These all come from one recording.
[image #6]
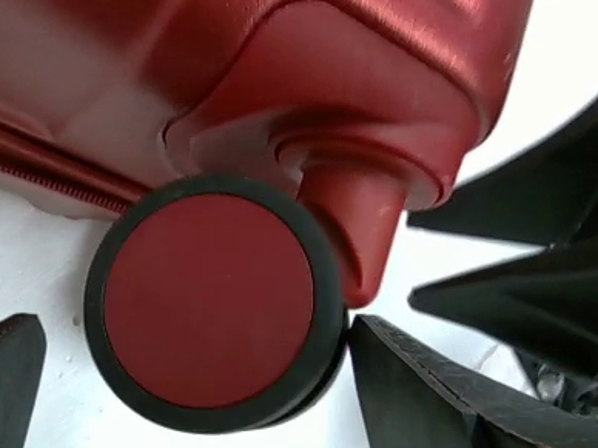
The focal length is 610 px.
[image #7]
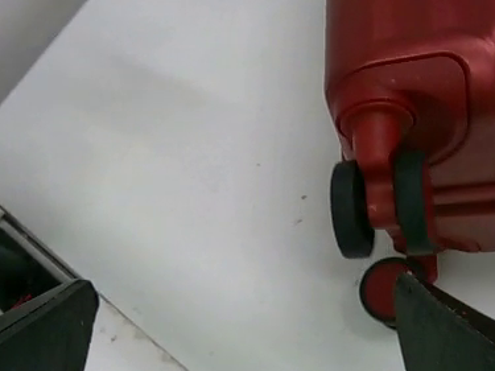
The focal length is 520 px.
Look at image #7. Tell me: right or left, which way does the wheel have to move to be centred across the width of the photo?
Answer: Left.
